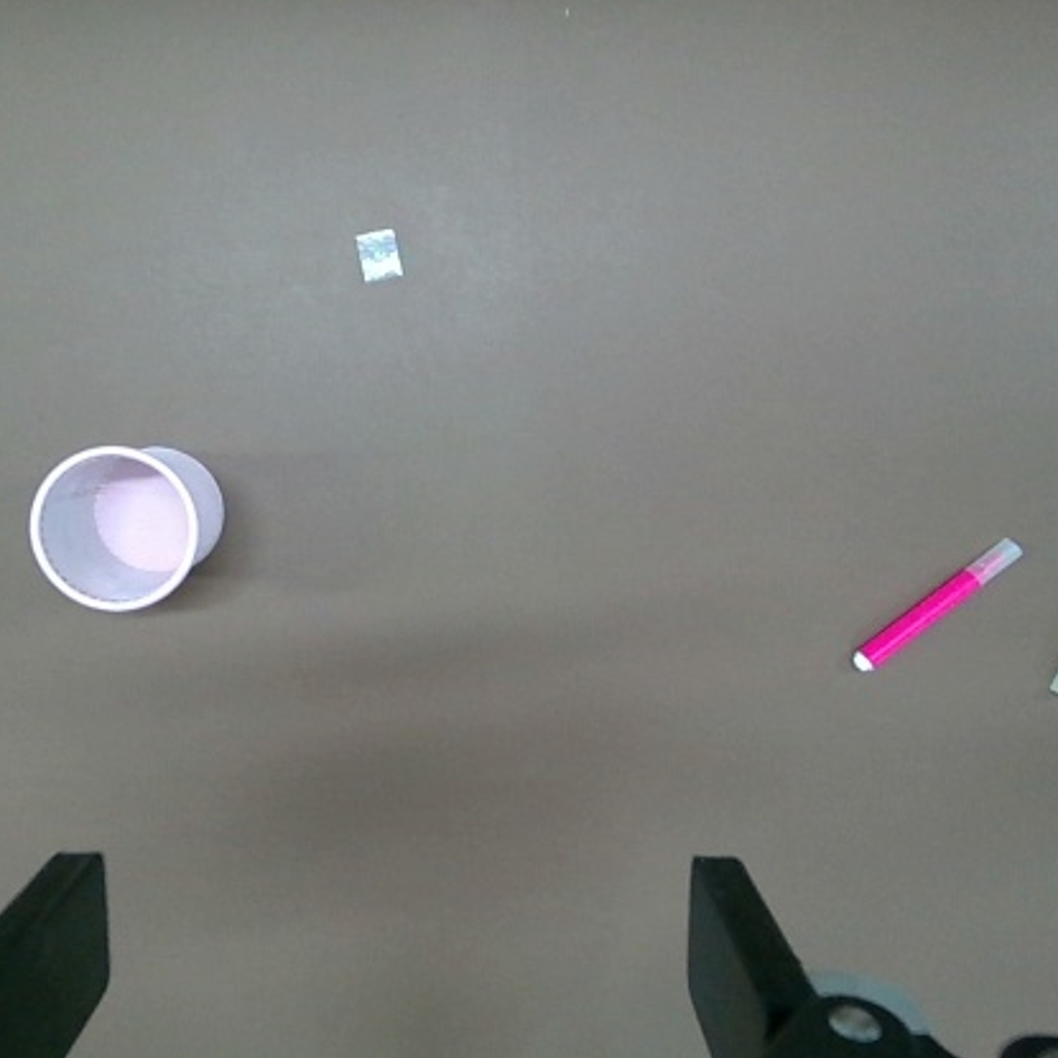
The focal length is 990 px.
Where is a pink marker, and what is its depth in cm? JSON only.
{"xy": [952, 595], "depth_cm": 65.5}
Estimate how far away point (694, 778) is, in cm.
66.7
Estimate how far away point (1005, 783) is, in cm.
67.9
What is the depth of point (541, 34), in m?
0.611
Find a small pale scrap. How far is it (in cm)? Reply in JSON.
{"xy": [381, 251], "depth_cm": 62.0}
